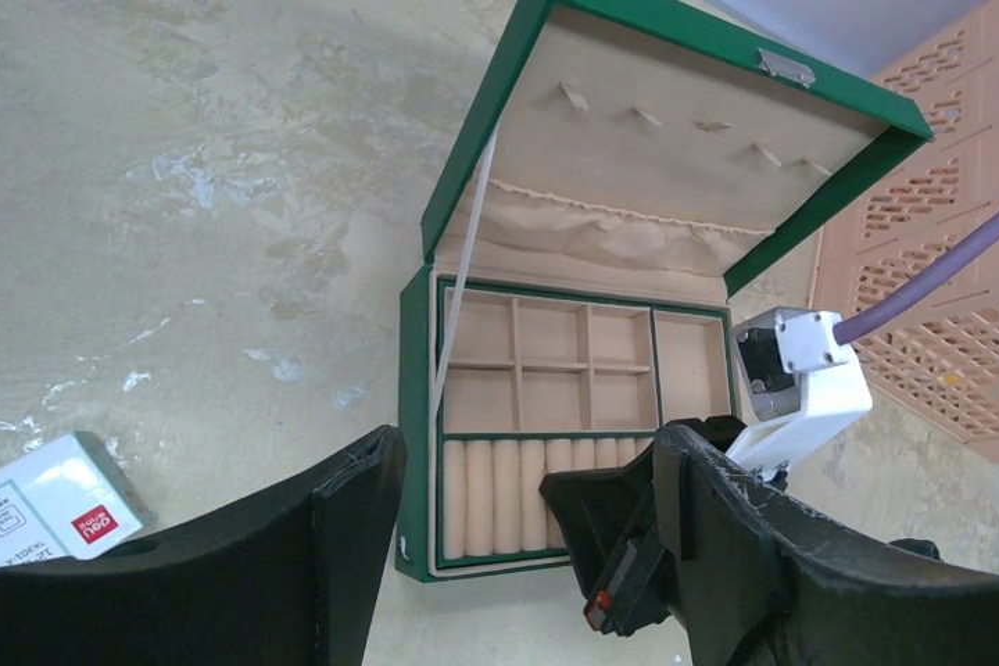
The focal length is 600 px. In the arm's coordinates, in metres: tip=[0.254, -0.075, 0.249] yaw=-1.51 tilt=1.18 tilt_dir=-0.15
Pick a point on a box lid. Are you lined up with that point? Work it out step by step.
Box lid: at (691, 142)
Spot straight below the gripper: (364, 487)
Gap right in the picture ≈ 0.119 m
Gap up in the picture ≈ 0.170 m
Picture right, in the arm's axes = (cos(yaw), sin(yaw)) = (cos(-1.51), sin(-1.51)) = (0.061, -0.998)
Picture up, in the arm's axes = (-sin(yaw), cos(yaw)) = (0.998, 0.061)
Move = gap right × picture right + gap up × picture up = 0.119 × (0.061, -0.998) + 0.170 × (0.998, 0.061) = (0.177, -0.108) m
Target = tip + move = (0.254, -0.075) + (0.177, -0.108) = (0.431, -0.183) m
Distance to move = √(0.177² + (-0.108)²) = 0.207 m
Lined up (within 0.02 m)? 0.207 ≥ 0.02, so no
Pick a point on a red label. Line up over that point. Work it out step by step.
Red label: at (95, 523)
Spot straight below the gripper: (364, 487)
Gap right in the picture ≈ -0.120 m
Gap up in the picture ≈ -0.022 m
Picture right, in the arm's axes = (cos(yaw), sin(yaw)) = (cos(-1.51), sin(-1.51)) = (0.061, -0.998)
Picture up, in the arm's axes = (-sin(yaw), cos(yaw)) = (0.998, 0.061)
Move = gap right × picture right + gap up × picture up = -0.120 × (0.061, -0.998) + (-0.022) × (0.998, 0.061) = (-0.029, 0.118) m
Target = tip + move = (0.254, -0.075) + (-0.029, 0.118) = (0.225, 0.043) m
Distance to move = √((-0.029)² + 0.118²) = 0.122 m
Lined up before the move (within 0.02 m)? 0.122 ≥ 0.02, so no
